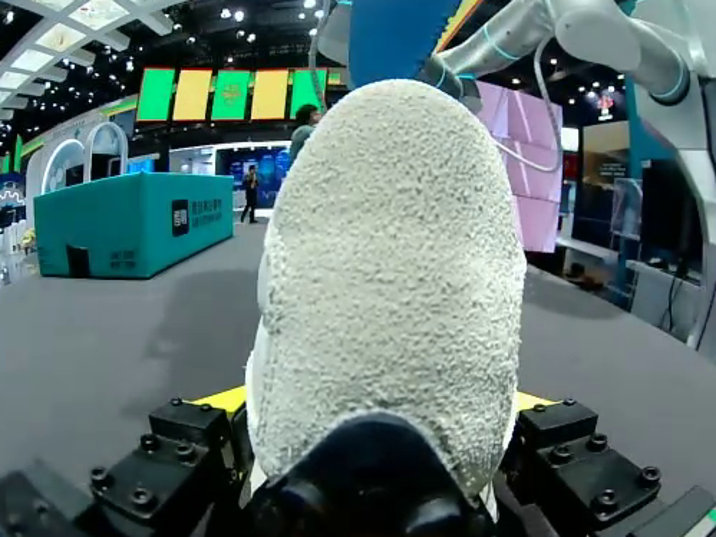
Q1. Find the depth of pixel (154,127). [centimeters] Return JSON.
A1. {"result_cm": 447.4}

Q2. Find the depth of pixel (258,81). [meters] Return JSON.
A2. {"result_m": 4.982}

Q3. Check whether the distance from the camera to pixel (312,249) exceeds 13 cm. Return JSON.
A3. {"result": false}

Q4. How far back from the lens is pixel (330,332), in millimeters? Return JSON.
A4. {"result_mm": 60}

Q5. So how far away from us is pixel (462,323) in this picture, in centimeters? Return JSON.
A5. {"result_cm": 5.9}

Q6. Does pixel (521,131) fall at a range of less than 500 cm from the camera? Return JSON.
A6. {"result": true}

